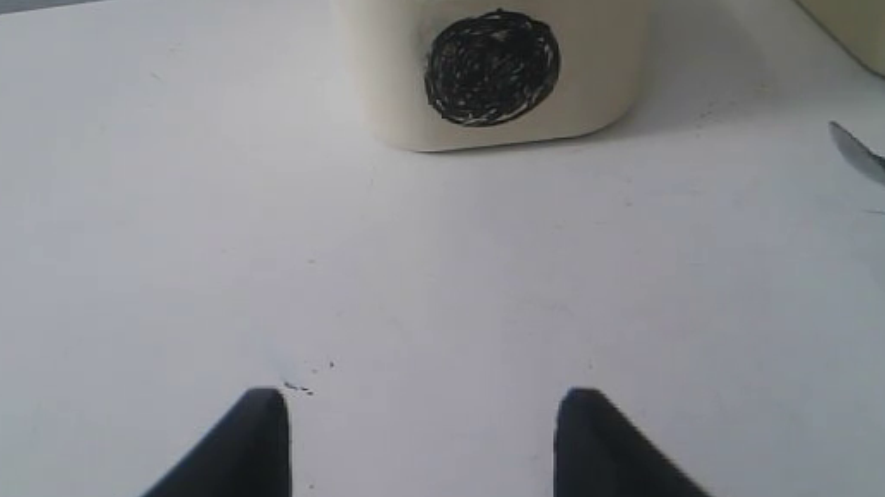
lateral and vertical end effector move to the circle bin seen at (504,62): 4.3 cm to the right, 0.1 cm up
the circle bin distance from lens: 40.7 cm
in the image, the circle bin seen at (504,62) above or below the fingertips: above
